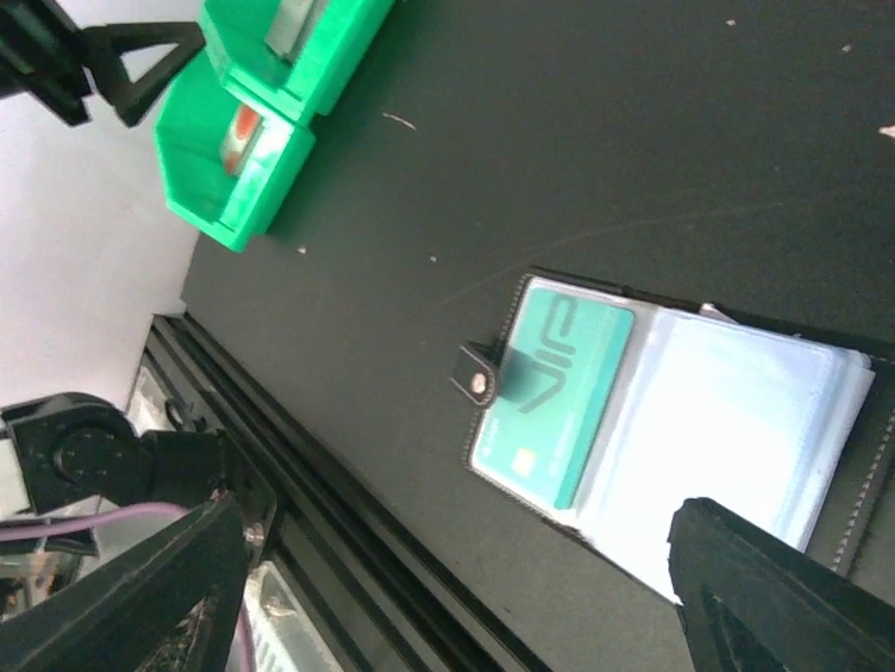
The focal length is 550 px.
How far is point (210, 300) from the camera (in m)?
0.557
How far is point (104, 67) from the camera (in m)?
0.354
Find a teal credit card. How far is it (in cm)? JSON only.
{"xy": [567, 342], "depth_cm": 23.5}
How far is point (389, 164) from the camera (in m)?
0.370
